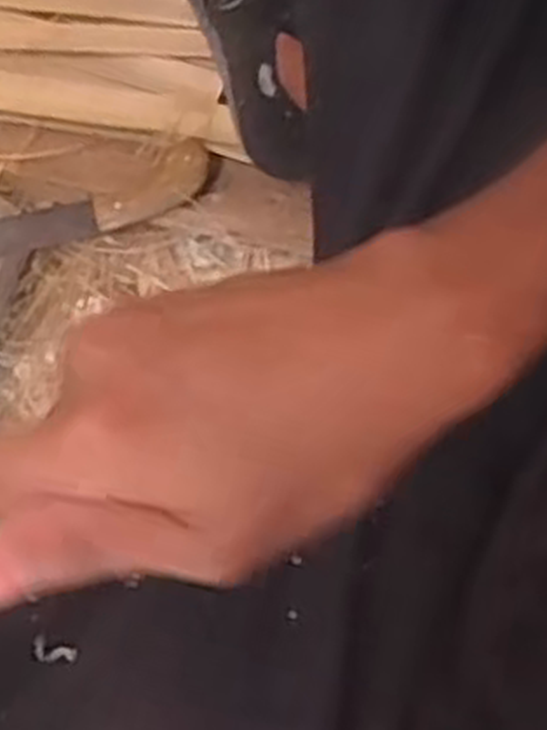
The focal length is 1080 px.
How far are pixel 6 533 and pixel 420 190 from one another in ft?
0.929

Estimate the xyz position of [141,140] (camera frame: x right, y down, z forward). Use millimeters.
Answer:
(-103, -177, 828)

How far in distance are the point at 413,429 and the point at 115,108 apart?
61.4 cm

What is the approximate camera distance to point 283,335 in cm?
26.9

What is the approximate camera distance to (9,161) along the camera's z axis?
0.815 meters

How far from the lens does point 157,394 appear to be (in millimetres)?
255

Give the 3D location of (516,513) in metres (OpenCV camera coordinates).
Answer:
(0.094, 0.056, 0.438)

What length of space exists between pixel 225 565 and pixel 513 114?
0.287 meters

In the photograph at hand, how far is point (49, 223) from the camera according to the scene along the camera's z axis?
80.7 cm

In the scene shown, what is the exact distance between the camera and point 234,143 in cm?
82.9

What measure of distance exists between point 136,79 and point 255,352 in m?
0.611

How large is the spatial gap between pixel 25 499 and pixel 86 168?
0.602 m

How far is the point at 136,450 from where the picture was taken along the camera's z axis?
0.833 ft

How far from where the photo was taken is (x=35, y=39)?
816 mm

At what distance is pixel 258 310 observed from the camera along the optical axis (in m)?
0.273

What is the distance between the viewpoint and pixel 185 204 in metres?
0.800

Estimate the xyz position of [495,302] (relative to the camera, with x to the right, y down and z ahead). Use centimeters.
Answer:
(5.6, -1.7, 27.8)

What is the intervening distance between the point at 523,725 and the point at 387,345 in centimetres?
18.5
